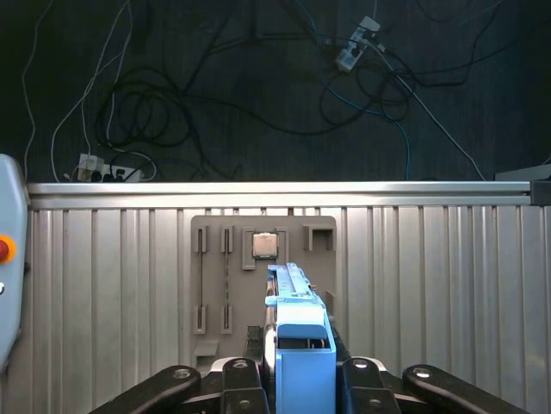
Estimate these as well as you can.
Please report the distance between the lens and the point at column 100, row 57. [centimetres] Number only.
126.8

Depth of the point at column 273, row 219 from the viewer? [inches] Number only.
19.1

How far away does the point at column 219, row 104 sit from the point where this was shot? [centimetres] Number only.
128.9

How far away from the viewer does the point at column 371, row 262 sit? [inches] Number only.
19.8

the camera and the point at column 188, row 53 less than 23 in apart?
no

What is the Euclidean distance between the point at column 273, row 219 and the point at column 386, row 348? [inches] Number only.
10.0

